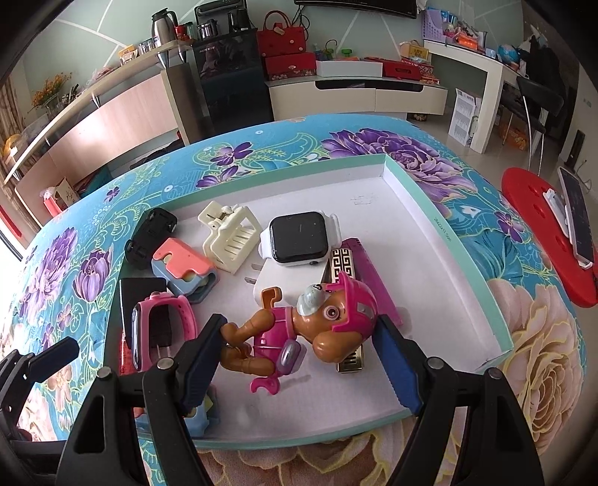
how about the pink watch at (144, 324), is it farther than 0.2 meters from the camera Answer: no
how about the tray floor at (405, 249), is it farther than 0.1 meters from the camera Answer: yes
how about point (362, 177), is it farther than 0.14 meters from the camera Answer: yes
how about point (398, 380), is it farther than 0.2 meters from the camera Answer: no
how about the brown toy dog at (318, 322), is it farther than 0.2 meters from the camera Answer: no
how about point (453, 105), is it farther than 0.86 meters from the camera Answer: yes
